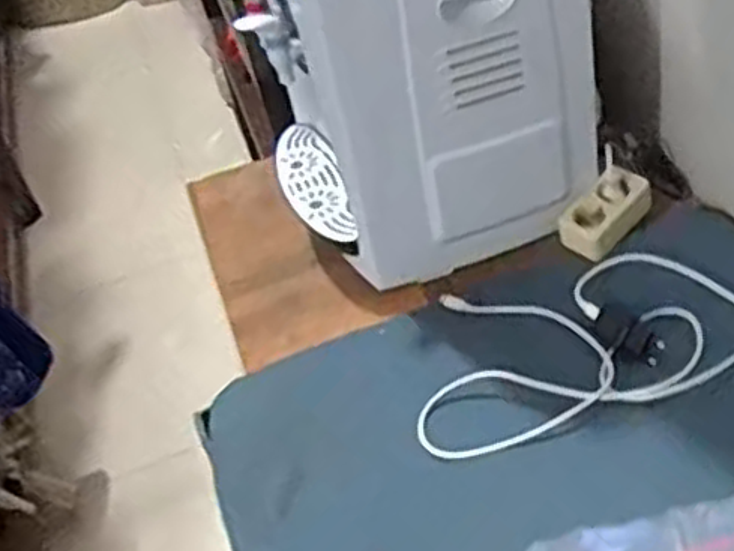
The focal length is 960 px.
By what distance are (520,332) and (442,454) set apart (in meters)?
0.155

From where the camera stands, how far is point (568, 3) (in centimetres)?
93.0

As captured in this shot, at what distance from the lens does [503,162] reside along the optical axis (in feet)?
3.311

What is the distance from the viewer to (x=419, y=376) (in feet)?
3.145

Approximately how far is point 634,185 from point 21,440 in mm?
1307

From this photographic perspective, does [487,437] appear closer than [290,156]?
Yes

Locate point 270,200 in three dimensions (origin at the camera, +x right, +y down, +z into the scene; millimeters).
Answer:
(-118, -97, 1265)

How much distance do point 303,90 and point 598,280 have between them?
36.9 cm

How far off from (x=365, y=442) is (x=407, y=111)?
31.9 cm

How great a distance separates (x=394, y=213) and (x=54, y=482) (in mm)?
1049

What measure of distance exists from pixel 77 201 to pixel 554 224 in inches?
76.74

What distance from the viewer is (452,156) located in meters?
0.985

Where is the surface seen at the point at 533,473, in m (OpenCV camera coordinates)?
(0.148, 0.175, 0.846)

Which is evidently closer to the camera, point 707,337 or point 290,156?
point 707,337

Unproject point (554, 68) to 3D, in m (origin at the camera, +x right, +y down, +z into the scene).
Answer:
(0.192, -0.213, 0.966)

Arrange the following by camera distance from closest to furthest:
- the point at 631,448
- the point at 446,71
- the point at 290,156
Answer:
the point at 631,448, the point at 446,71, the point at 290,156

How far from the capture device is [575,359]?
926 mm

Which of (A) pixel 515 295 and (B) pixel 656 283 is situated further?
(A) pixel 515 295

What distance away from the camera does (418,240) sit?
104.0cm

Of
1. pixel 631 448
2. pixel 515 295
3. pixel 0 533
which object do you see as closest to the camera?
pixel 631 448

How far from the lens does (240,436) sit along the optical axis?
3.163 feet

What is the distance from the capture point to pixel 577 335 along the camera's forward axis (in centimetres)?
94.0

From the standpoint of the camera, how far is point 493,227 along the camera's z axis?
3.464ft
